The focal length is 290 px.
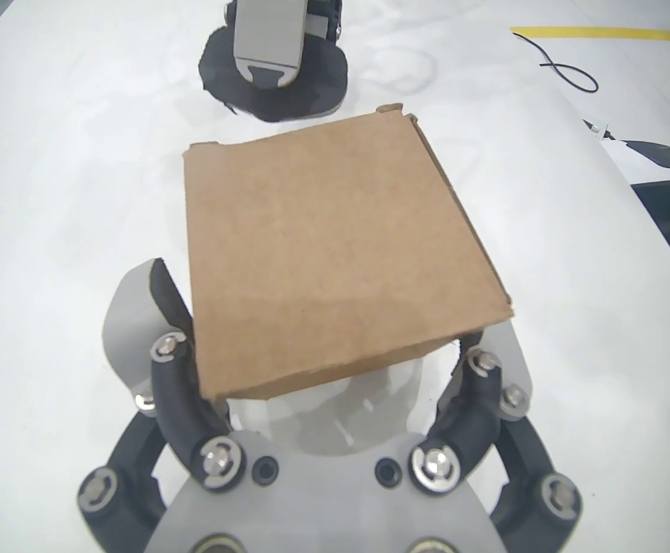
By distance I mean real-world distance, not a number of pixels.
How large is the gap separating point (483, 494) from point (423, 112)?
24.5cm

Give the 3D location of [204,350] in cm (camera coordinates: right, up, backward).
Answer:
(-3.3, -1.8, -7.1)

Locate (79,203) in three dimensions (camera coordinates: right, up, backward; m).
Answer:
(-0.171, 0.049, -0.181)

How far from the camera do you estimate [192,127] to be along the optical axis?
209mm

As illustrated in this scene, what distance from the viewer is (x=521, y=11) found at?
1.353m

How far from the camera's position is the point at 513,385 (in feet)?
0.267

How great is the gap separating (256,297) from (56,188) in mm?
215

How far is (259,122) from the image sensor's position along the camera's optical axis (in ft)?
0.695

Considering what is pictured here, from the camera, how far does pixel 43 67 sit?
0.242 meters

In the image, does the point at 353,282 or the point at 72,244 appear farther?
the point at 72,244

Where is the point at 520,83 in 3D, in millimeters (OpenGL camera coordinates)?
(163, 170, -242)

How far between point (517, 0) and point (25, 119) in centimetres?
217.5

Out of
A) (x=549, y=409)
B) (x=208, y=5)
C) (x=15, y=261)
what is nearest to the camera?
(x=549, y=409)

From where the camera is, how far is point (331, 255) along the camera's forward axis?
0.084 metres

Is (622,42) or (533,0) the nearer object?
(622,42)

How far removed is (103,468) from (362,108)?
0.820 ft

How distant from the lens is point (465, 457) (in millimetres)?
62

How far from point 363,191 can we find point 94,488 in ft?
0.347

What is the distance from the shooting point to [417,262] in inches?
3.30

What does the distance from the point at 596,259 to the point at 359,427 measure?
175mm

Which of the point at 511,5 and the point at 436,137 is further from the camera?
the point at 511,5

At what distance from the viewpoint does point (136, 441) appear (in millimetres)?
74

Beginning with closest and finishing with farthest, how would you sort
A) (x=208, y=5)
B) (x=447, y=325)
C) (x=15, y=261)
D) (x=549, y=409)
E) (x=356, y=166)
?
(x=447, y=325), (x=356, y=166), (x=549, y=409), (x=15, y=261), (x=208, y=5)
